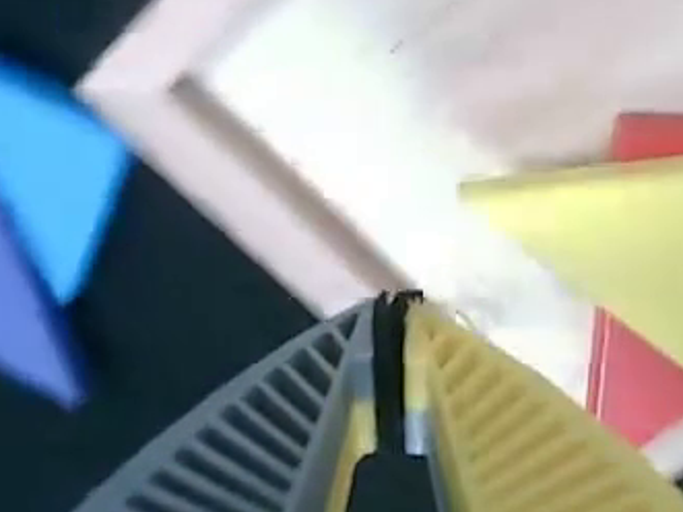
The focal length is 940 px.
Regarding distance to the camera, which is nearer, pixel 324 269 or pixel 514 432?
pixel 514 432

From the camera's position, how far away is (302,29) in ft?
0.475

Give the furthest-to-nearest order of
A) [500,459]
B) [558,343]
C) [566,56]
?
[558,343] → [566,56] → [500,459]

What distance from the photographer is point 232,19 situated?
0.143m

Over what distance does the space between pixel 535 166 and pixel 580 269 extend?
1.9 cm

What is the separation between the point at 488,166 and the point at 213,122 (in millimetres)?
45

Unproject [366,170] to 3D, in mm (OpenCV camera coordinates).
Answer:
(4, -14, 153)

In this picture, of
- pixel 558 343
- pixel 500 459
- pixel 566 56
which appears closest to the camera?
pixel 500 459

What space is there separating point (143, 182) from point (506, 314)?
66 mm

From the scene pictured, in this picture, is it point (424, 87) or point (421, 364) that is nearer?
point (421, 364)

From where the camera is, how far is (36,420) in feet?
0.621

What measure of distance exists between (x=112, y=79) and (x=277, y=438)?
73 millimetres

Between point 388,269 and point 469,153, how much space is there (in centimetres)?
2.5

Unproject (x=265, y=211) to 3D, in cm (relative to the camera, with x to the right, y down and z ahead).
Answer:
(-1.3, -0.7, 15.6)

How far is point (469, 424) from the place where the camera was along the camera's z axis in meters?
0.104

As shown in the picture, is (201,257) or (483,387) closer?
(483,387)

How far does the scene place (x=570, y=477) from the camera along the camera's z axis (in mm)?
95

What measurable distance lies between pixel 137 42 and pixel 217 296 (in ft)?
0.157

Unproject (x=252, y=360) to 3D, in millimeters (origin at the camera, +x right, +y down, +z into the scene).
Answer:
(-16, 19, 176)

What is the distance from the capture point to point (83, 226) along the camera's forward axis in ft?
0.529

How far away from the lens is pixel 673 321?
0.507 ft

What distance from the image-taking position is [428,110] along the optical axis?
14.8 centimetres

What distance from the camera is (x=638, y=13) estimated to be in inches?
5.42
